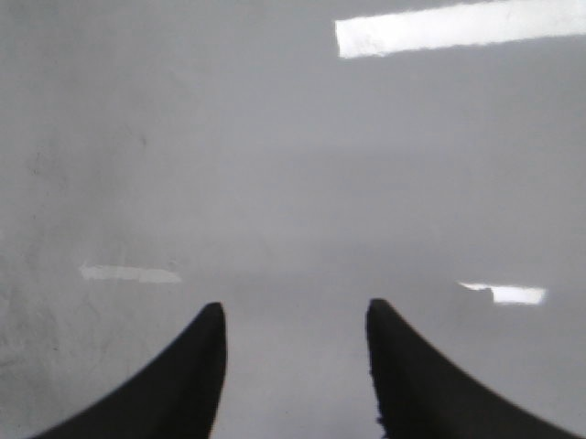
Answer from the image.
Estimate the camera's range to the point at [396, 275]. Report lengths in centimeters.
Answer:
24.5 cm
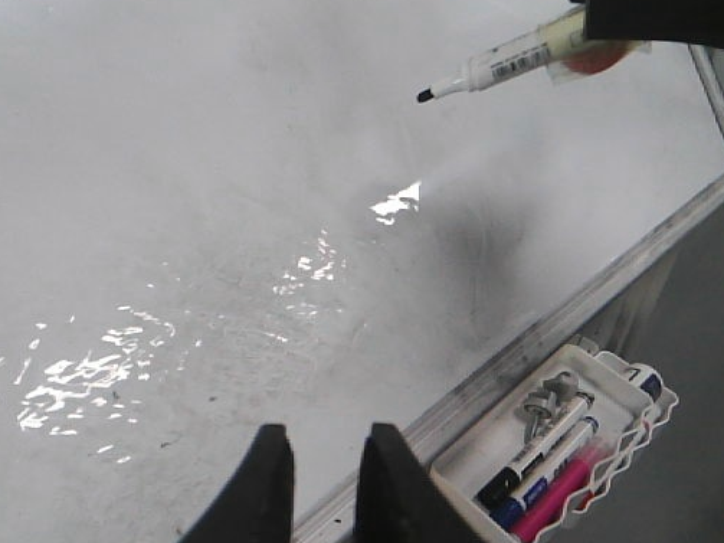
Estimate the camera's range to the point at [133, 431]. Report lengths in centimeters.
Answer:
26.5 cm
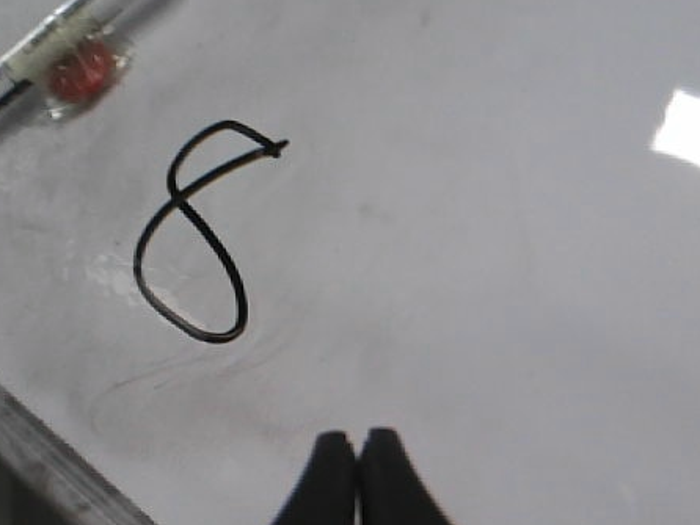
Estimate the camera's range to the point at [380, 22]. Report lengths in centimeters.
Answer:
29.7 cm
